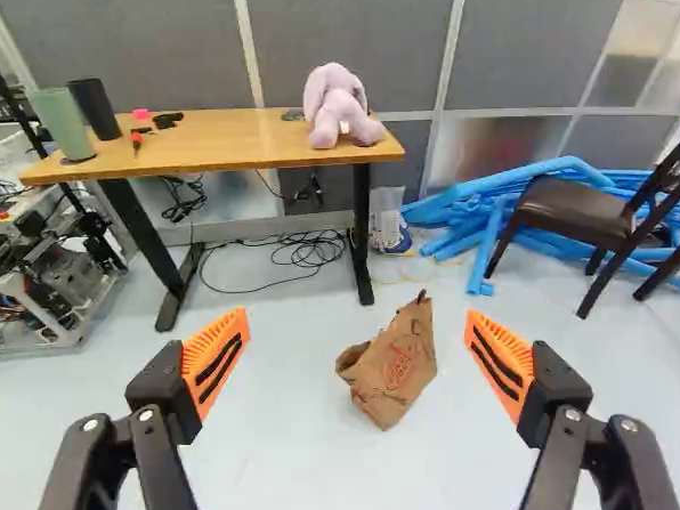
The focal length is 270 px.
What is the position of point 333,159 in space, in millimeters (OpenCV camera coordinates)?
(-19, -282, 809)

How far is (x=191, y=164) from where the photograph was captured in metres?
0.77

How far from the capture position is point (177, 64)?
1.15m

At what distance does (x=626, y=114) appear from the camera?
1.49 m

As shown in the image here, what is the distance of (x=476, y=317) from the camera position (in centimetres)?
16.2

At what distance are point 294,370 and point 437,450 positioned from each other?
1.809 feet

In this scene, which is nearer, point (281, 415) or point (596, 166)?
point (281, 415)

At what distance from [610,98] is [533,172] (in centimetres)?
78.2

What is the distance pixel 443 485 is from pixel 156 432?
0.96 metres

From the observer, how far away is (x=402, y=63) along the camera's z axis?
1259 mm

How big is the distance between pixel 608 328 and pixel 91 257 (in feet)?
7.62

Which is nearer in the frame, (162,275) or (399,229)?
(162,275)

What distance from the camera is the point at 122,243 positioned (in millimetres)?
1439

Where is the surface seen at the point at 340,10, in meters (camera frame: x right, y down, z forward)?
(0.002, -1.004, 1.123)

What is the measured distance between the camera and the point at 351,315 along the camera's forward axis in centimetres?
122.5

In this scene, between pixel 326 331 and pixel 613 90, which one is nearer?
pixel 326 331

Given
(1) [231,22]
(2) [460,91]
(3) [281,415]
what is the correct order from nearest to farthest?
(3) [281,415] < (1) [231,22] < (2) [460,91]

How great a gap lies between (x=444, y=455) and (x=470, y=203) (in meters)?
1.01

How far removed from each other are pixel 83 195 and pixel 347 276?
1.22 meters

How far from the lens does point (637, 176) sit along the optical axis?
1502mm

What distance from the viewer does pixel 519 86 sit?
136.2 centimetres

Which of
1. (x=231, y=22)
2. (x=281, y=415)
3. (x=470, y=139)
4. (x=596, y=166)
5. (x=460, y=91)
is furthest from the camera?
(x=596, y=166)

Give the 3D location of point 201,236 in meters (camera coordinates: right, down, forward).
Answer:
(-0.805, -0.106, 1.636)
